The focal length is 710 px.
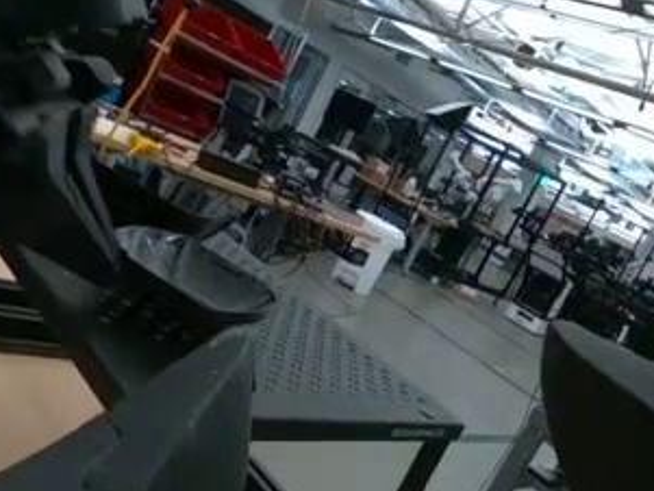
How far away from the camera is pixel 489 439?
11.788 ft

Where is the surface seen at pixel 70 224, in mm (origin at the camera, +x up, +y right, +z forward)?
(9, -109, 298)

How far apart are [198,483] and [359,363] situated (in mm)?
359

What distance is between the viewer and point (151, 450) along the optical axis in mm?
67

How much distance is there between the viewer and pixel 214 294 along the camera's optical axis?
0.344 metres

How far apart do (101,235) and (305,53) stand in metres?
4.879

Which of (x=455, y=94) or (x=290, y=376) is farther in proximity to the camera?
(x=455, y=94)

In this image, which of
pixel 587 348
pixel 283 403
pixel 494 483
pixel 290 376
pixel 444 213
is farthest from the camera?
pixel 444 213

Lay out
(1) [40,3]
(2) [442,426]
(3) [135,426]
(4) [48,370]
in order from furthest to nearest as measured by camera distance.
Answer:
(4) [48,370] → (2) [442,426] → (1) [40,3] → (3) [135,426]

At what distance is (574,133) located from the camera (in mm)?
4781

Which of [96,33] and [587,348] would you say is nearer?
[587,348]

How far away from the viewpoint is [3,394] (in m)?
0.503

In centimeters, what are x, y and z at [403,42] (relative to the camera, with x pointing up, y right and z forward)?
(145.8, 54.3, 501.7)

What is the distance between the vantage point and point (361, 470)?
270.5cm

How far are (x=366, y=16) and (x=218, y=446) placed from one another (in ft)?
17.082

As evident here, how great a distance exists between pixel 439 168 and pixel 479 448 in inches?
85.09

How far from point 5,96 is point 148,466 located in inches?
9.79

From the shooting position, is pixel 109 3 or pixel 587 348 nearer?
pixel 587 348

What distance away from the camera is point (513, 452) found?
2.690 meters

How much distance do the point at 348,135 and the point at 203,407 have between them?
494.9cm

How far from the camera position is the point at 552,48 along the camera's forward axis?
4.764 meters

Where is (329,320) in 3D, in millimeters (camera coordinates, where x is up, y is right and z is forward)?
(-52, 1, 490)

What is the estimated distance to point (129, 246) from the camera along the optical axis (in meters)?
0.338
